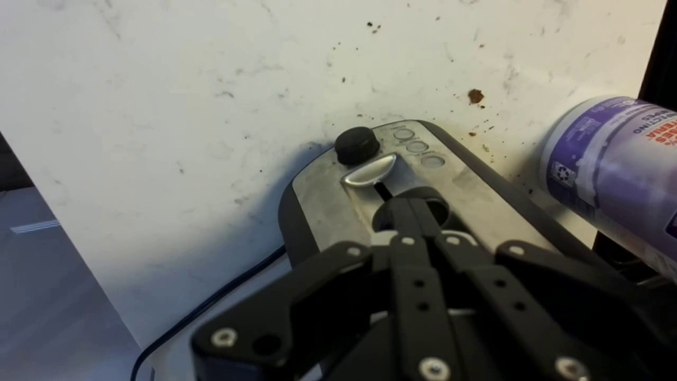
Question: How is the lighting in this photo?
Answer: The lighting is uneven, with a bright white surface, soft shadows beside the appliance and a dark gripper in the foreground.

Question: depth of the surface at (449, 352)
[millimeters] Digits only.
Answer: 74

Question: Which is the more distant of the surface at (30, 54) and the surface at (406, 244)?
Answer: surface at (30, 54)

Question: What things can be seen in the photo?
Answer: A silver and black toaster-like appliance, a purple and white container, a black cord, a white speckled surface with brown crumbs, and a black gripper.

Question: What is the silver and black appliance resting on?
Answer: A white speckled surface

Question: How far from the camera would you say the point @ (356, 146) is (millimeters)? Digits only.
Answer: 240

